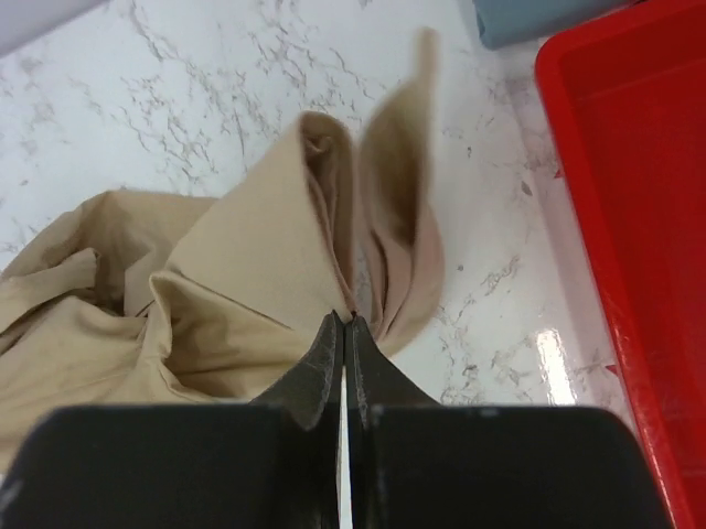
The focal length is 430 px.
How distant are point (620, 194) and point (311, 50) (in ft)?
0.970

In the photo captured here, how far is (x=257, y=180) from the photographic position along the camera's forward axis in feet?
0.680

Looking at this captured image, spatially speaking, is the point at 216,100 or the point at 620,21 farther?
the point at 216,100

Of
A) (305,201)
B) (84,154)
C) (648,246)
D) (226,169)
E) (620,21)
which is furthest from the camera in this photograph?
(84,154)

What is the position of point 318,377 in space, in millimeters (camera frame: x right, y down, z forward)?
(-7, 24, 92)

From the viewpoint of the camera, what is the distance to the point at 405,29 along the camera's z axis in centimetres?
38.0

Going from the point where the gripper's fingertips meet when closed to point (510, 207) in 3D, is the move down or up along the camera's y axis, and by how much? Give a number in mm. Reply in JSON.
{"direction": "up", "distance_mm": 67}

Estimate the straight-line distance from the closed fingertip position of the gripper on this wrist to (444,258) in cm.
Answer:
22.0

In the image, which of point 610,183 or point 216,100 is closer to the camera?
point 610,183

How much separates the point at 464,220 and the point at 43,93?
0.518 metres

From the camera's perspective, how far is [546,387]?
327 millimetres

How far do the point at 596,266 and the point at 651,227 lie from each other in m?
0.097

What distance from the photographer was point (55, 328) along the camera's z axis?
1.116 feet

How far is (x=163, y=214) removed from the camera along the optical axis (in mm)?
429

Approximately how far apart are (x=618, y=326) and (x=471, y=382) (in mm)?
127

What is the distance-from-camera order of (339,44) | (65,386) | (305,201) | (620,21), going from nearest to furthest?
(305,201)
(620,21)
(65,386)
(339,44)

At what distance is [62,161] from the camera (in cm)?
49.6

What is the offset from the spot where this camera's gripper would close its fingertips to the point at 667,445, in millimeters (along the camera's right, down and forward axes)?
(178, 79, 87)

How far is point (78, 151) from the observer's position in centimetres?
48.9

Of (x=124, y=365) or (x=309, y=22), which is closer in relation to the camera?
(x=124, y=365)

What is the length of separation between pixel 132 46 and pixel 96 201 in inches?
7.26

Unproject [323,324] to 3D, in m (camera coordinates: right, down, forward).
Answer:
(-0.008, 0.018, 0.134)

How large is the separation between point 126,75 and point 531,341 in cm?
49.6

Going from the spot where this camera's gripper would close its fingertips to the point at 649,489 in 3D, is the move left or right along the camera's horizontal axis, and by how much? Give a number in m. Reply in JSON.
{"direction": "right", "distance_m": 0.023}

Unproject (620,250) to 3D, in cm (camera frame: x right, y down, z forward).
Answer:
(19.9, -1.1, 31.5)

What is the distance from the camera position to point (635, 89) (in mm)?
316

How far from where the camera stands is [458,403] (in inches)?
13.61
